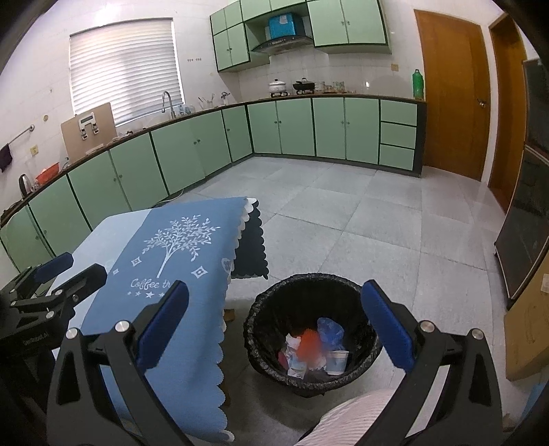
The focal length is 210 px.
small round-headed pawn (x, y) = Small round-headed pawn not found.
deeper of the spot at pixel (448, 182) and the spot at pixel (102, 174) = The spot at pixel (448, 182).
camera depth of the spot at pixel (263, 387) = 56 cm.
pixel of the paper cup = (336, 362)
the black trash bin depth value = 62 cm.
